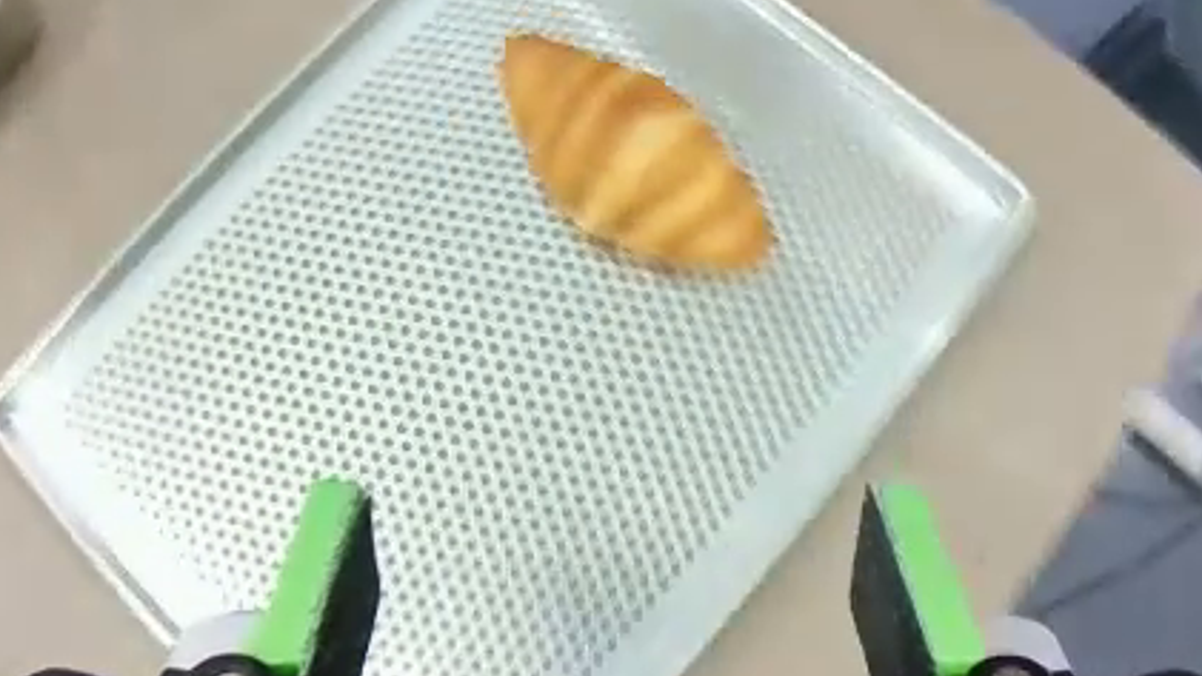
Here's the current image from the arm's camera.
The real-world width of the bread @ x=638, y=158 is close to 70 millimetres.
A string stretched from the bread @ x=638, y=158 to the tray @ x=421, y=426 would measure 147 millimetres.
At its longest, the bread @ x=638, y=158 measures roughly 145 millimetres.
